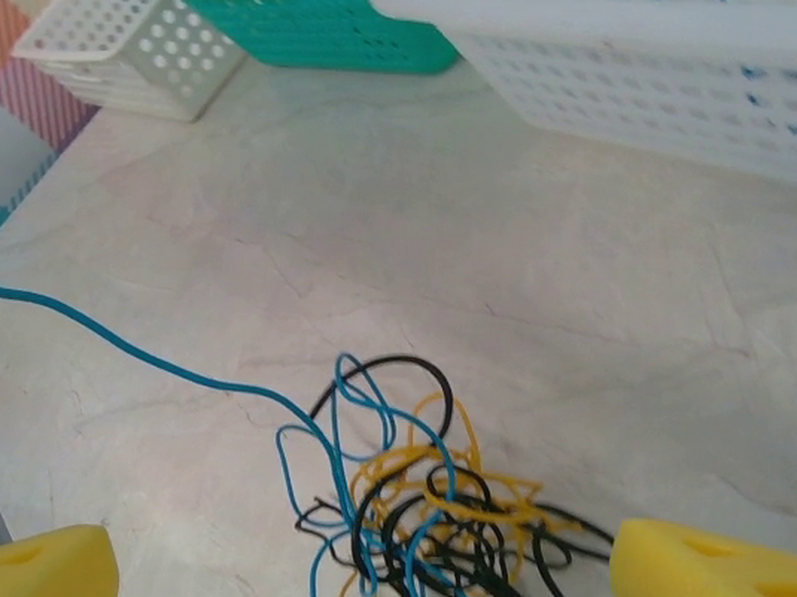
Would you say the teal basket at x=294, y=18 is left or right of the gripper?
Left.
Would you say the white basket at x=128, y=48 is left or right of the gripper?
Left.
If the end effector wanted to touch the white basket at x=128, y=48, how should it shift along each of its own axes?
167 millimetres left, 72 millimetres up, 404 millimetres forward.
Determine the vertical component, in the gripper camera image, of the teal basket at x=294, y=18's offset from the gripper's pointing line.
88 millimetres up.
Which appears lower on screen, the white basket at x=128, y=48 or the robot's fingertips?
The robot's fingertips.
